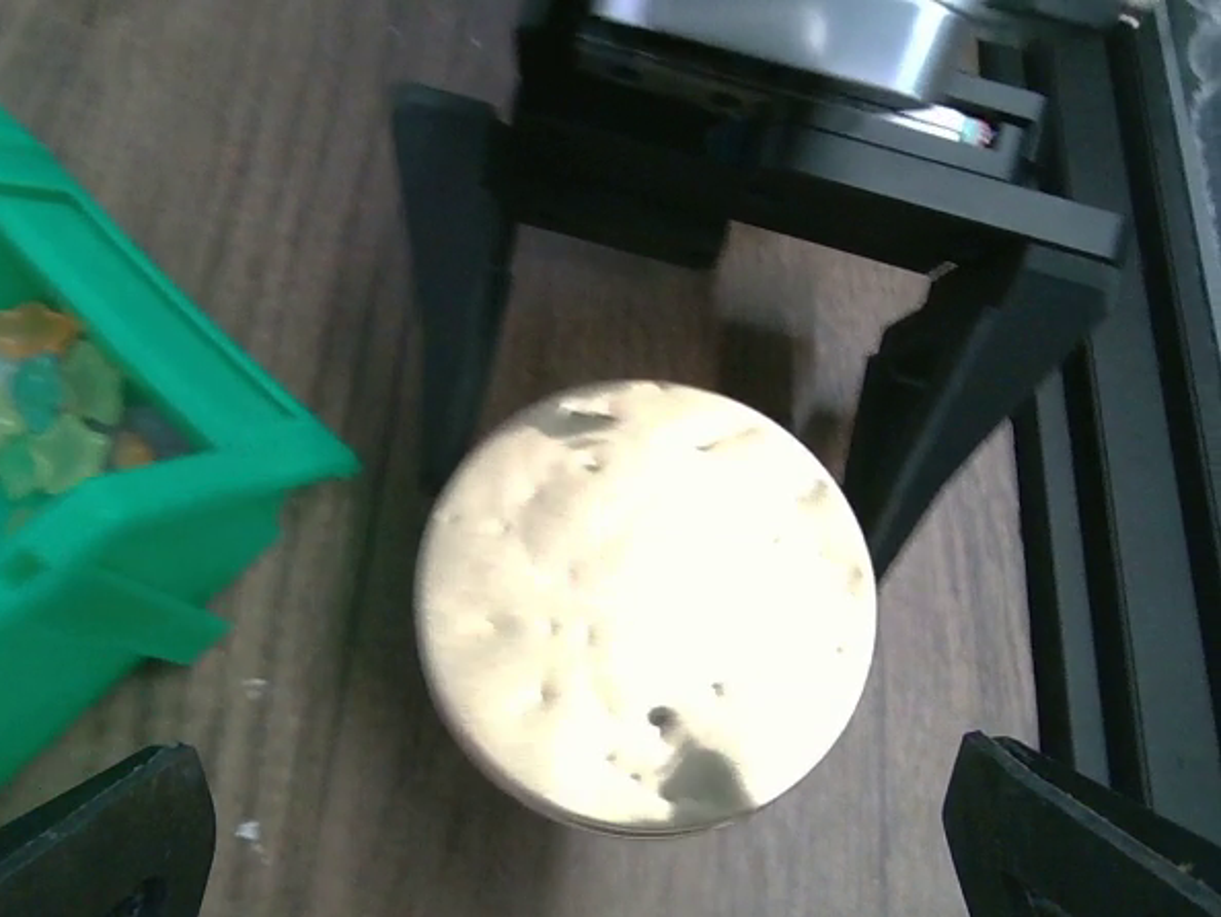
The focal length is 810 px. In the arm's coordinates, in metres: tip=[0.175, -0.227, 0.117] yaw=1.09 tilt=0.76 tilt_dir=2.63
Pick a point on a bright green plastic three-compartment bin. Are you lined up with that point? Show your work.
Bright green plastic three-compartment bin: at (29, 615)
Going straight down, the gripper lands at: (576, 789)
Offset right in the picture ≈ -0.091 m
Offset up in the picture ≈ 0.028 m
Picture right, in the arm's axes = (cos(yaw), sin(yaw)) = (cos(1.09), sin(1.09)) = (0.462, 0.887)
Picture up, in the arm's axes = (-sin(yaw), cos(yaw)) = (-0.887, 0.462)
Move = offset right × picture right + offset up × picture up = -0.091 × (0.462, 0.887) + 0.028 × (-0.887, 0.462) = (-0.067, -0.068) m
New position = tip + move = (0.175, -0.227) + (-0.067, -0.068) = (0.108, -0.295) m
Distance to move = √((-0.067)² + (-0.068)²) = 0.095 m
Lined up (within 0.02 m)? 0.095 ≥ 0.02, so no
